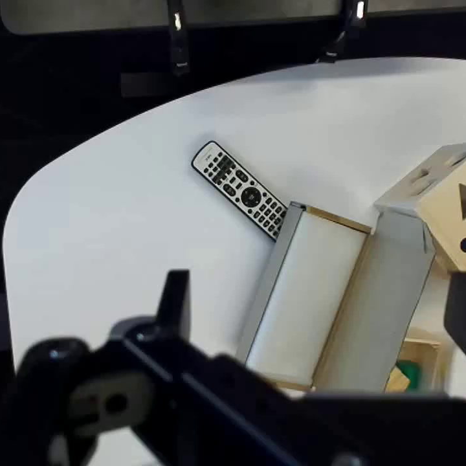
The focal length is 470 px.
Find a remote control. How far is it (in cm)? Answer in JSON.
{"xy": [214, 162], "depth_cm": 69.4}
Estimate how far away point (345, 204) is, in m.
0.733
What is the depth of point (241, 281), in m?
0.733
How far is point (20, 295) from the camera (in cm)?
70.8
